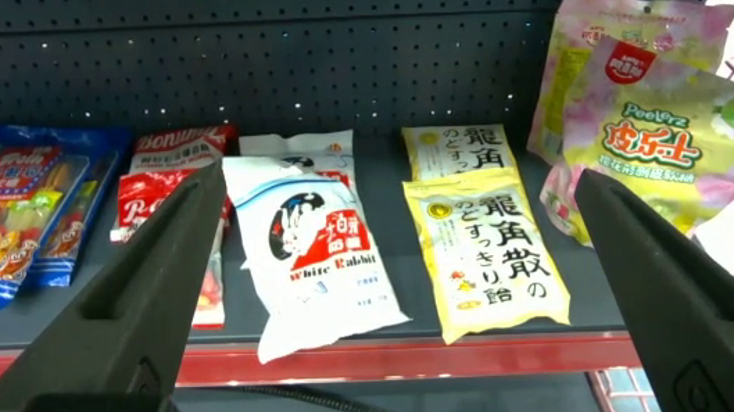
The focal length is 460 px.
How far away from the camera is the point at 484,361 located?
409 millimetres

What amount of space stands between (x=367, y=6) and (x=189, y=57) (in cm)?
20.6

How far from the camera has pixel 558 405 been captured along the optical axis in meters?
0.737

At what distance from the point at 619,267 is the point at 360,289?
0.314m

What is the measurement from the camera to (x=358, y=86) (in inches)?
21.34

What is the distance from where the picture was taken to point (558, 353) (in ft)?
1.359

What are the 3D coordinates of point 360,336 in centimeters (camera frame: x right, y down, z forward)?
(-0.6, 11.6, 40.5)

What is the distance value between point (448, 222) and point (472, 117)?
0.180 m

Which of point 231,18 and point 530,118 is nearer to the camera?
point 231,18

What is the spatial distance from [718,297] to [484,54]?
47.7cm

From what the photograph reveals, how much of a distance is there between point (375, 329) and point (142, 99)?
1.277ft

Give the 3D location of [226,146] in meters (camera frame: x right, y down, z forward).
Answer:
(-0.175, -0.074, 0.568)

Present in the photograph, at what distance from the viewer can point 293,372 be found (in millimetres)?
415

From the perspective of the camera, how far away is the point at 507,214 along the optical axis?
47.3 cm

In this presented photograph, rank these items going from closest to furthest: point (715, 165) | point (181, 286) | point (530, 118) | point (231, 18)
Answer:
1. point (181, 286)
2. point (715, 165)
3. point (231, 18)
4. point (530, 118)

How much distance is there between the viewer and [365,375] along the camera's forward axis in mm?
413

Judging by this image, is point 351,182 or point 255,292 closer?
point 255,292

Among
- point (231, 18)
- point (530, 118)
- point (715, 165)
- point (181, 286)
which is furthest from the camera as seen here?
point (530, 118)

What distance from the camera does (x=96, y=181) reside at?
524mm

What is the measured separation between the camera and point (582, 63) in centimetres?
46.0

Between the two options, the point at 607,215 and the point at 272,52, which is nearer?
the point at 607,215

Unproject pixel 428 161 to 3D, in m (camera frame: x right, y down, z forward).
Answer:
(0.071, -0.052, 0.535)

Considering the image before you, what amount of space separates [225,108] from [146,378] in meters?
0.519
